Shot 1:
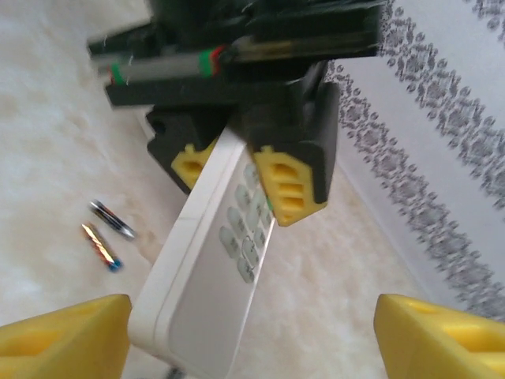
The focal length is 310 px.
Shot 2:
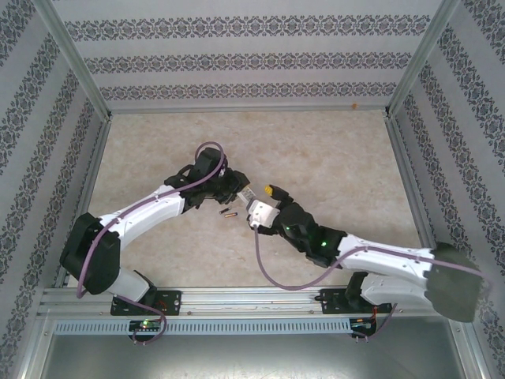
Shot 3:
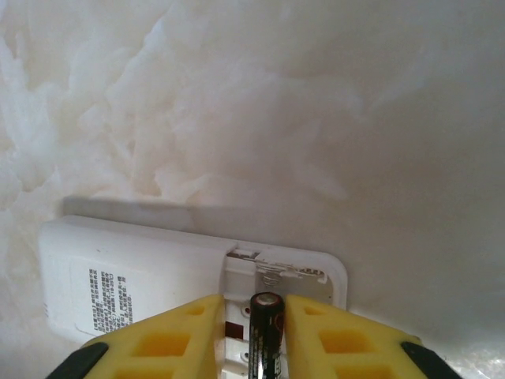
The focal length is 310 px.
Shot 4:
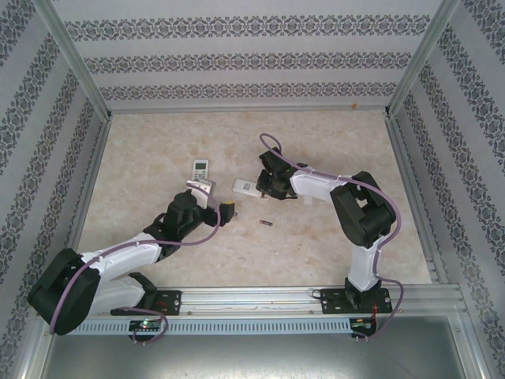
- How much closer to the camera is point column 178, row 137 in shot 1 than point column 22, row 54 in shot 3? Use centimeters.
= 2.6
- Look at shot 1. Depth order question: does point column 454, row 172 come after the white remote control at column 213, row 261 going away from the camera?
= yes
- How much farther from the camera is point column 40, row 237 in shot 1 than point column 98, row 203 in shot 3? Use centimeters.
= 8.9
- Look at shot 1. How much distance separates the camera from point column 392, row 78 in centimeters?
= 55.9
